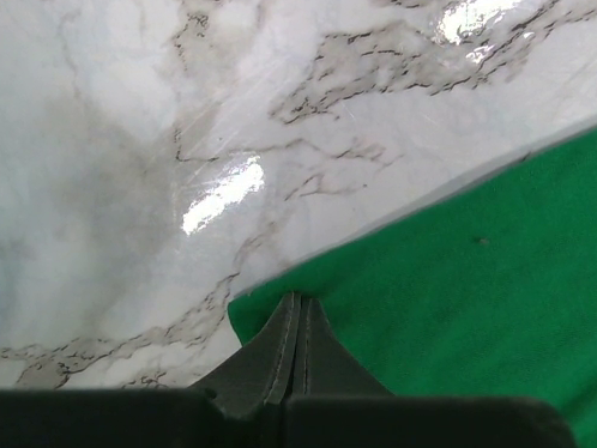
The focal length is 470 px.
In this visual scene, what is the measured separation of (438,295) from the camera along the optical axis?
14.6 centimetres

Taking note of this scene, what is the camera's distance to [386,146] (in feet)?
0.451

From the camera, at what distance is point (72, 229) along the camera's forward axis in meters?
0.155

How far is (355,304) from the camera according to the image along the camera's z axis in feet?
0.496

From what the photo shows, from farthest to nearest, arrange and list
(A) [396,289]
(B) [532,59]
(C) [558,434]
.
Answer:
(A) [396,289], (B) [532,59], (C) [558,434]

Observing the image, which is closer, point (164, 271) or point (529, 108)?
point (529, 108)

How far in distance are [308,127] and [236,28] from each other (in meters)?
0.033

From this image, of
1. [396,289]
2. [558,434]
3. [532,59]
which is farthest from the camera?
[396,289]

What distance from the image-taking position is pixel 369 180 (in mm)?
141

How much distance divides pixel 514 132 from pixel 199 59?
9.2 centimetres

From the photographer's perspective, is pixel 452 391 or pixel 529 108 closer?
pixel 529 108

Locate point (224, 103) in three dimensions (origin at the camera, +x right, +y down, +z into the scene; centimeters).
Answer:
(-2.1, -3.5, 13.9)

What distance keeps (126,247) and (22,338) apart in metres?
0.056

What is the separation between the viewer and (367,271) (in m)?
0.148

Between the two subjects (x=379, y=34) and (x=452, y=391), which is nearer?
(x=379, y=34)

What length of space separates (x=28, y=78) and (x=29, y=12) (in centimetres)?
1.8

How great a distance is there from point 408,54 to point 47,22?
3.98 inches

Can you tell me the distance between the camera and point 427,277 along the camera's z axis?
14.5 centimetres

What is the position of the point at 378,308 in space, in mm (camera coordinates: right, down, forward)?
(26, 27, 150)

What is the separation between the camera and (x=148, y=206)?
0.492 feet

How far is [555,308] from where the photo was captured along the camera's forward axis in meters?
0.142

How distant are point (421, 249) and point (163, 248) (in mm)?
82

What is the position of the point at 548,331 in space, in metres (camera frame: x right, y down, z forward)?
(0.080, 0.034, 0.144)
